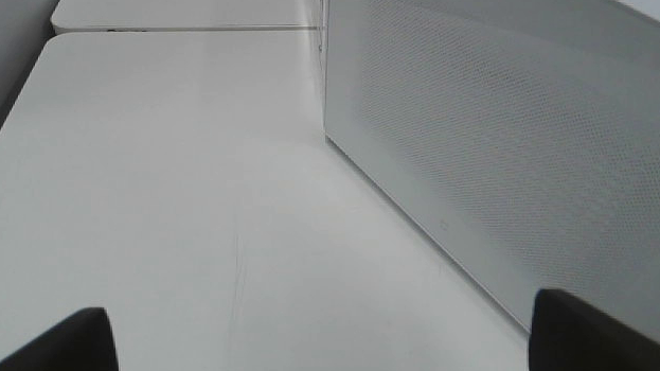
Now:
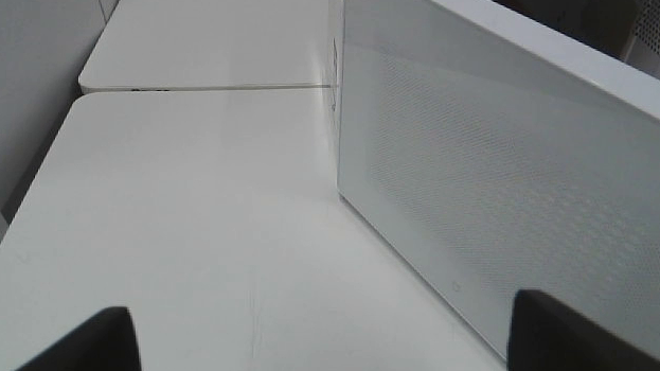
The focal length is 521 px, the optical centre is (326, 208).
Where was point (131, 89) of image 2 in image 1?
[107, 29]
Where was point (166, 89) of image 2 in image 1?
[144, 30]
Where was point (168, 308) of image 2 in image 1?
[149, 250]
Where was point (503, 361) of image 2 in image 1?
[495, 303]
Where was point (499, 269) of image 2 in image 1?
[489, 204]
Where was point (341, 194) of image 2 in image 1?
[328, 136]
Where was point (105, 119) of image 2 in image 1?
[79, 60]
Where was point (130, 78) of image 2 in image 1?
[106, 18]
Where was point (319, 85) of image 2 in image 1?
[305, 27]
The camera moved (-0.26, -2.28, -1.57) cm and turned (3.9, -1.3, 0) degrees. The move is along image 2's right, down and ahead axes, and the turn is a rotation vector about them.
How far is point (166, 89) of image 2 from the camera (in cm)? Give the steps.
Same point in image 1: (144, 30)
Lens distortion: small
With the camera's turn undone = (144, 30) rotated by (-3.9, 1.3, 0) degrees = (161, 70)
Disparity in y = 70 - 89 = -19 px
Pixels from centre = 70 - 208 = -138 px
Depth = (focal length * move down - pixels from centre * move ahead) / disparity = (521 * (-2.28) - (-138) * (-1.57)) / (-19) = (-1187.88 - 216.66) / (-19) = -1404.54 / (-19) = 73.9 cm
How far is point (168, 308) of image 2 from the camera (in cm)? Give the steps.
Same point in image 1: (149, 250)
Lens distortion: small
With the camera's turn undone = (149, 250) rotated by (-3.9, 1.3, 0) degrees = (161, 285)
Disparity in y = 285 - 308 = -23 px
Pixels from centre = 285 - 208 = 77 px
Depth = (focal length * move down - pixels from centre * move ahead) / disparity = (521 * (-2.28) - 77 * (-1.57)) / (-23) = (-1187.88 - (-120.89)) / (-23) = -1066.99 / (-23) = 46.4 cm
